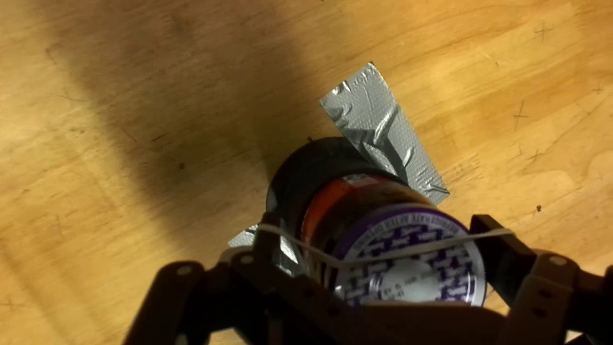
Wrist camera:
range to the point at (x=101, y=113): 9 inches.
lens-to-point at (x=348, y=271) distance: 6 inches.
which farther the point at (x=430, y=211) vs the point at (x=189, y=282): The point at (x=430, y=211).
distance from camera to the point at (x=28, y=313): 10 inches.
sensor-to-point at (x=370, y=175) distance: 8 inches.
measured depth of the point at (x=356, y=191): 7 inches.
